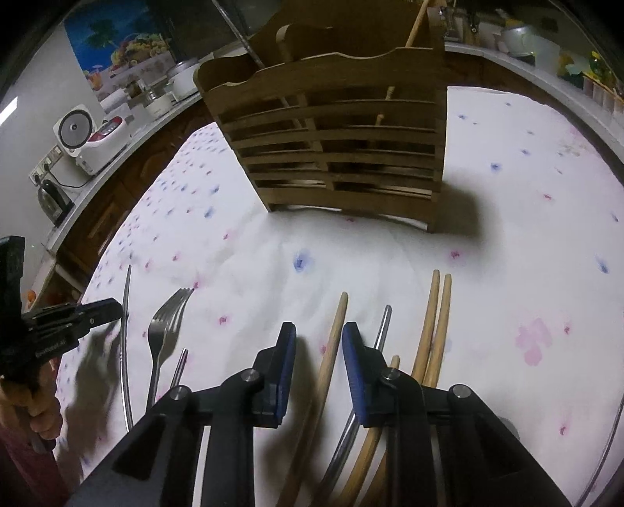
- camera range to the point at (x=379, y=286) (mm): 137
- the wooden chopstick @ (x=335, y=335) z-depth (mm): 127
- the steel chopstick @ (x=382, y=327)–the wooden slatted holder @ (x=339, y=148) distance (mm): 104
